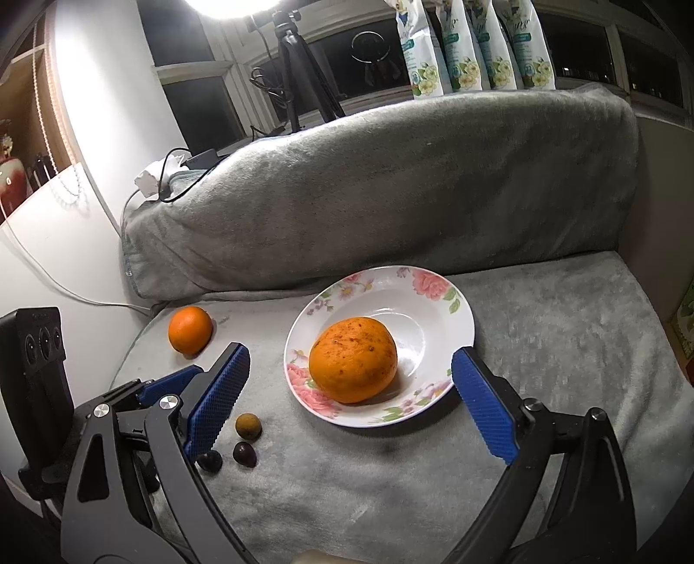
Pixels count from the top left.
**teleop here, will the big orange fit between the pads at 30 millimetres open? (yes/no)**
No.

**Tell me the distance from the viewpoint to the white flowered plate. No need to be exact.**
Looks like 250 millimetres.

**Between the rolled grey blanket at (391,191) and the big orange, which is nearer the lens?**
The big orange is closer.

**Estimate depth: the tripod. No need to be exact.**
277 millimetres.

